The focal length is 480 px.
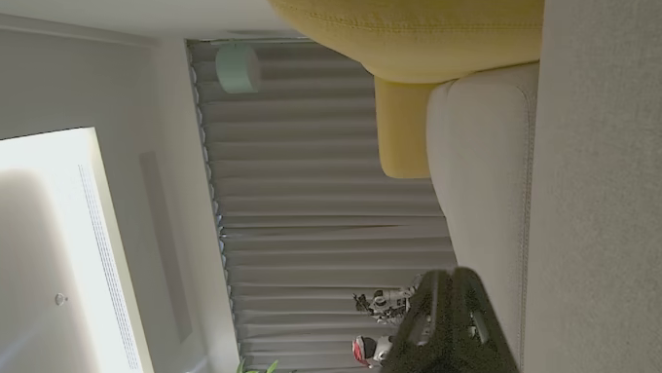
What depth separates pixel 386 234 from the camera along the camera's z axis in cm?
402.5

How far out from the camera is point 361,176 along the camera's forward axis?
3970 millimetres

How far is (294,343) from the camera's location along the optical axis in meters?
4.381

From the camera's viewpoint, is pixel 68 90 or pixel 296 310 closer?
pixel 68 90

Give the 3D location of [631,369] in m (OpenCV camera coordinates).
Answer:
(0.147, 0.090, 0.205)

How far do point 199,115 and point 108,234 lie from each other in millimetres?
1229

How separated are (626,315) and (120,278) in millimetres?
3417

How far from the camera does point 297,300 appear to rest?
428.7cm

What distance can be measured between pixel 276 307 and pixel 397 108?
2.240 metres

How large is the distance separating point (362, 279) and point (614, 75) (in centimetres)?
400.6

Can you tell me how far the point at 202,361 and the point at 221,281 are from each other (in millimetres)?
745

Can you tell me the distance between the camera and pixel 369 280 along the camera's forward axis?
4129mm

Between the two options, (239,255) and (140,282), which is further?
(239,255)

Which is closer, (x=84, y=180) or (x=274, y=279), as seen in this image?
(x=84, y=180)

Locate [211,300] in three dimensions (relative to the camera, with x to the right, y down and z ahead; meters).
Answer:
(-0.997, 0.982, 4.345)

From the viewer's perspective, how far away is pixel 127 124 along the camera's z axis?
12.147ft

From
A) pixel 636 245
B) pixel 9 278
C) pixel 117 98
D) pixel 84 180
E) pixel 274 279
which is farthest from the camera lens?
pixel 274 279

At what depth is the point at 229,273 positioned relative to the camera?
4.333m

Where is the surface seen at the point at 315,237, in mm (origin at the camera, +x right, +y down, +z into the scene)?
(-121, 427, 4139)

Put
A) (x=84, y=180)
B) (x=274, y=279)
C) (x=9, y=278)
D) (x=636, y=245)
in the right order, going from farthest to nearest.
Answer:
(x=274, y=279) > (x=84, y=180) > (x=9, y=278) > (x=636, y=245)

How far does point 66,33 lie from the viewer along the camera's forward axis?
301.6 cm

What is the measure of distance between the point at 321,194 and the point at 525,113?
3.445 metres

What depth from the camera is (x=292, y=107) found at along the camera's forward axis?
155.86 inches
